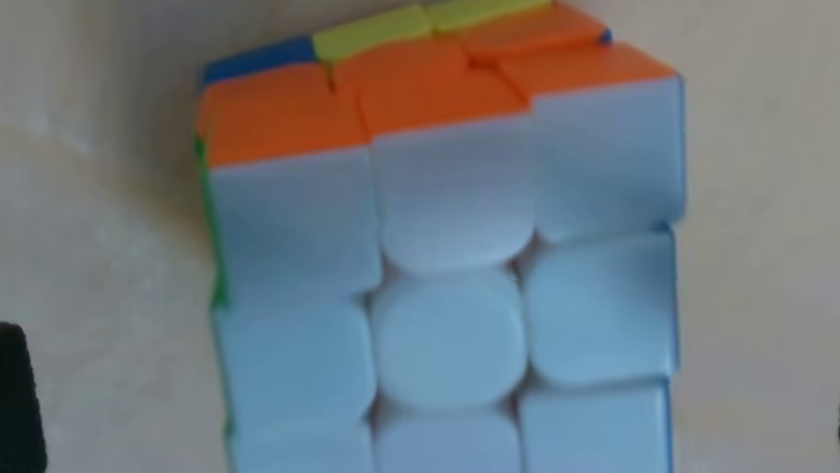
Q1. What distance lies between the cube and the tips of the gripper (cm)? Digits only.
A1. 1.5

